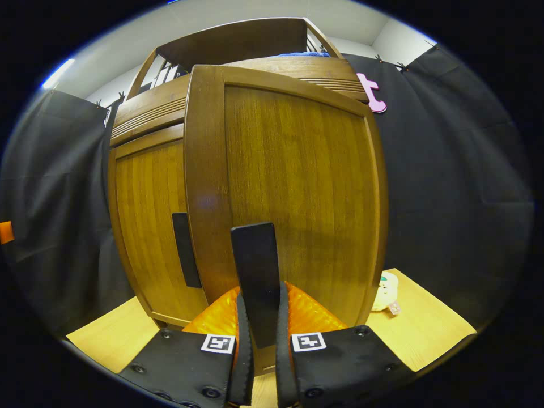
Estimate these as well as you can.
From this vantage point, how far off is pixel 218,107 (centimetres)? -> Its depth is about 15 centimetres.
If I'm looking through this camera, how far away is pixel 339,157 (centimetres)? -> Estimated at 21 centimetres.
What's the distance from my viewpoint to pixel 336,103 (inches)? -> I'd estimate 8 inches.
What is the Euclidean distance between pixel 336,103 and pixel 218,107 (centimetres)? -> About 16 centimetres, straight-line.
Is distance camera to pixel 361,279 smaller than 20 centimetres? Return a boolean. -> false
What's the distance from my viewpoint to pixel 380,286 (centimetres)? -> 47 centimetres, roughly.
